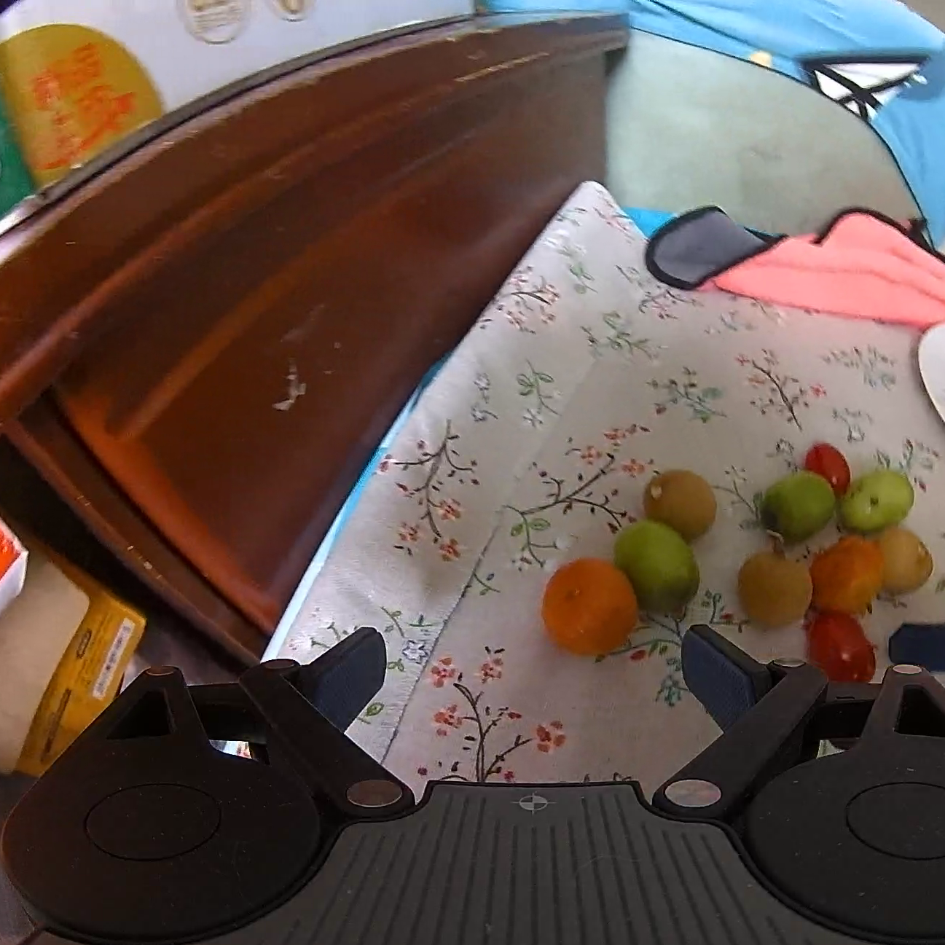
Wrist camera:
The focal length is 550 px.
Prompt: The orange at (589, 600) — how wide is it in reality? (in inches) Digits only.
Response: 1.3

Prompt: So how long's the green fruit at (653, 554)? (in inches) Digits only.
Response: 1.4

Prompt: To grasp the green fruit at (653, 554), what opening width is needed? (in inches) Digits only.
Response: 1.0

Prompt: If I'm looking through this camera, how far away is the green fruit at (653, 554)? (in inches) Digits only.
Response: 7.5

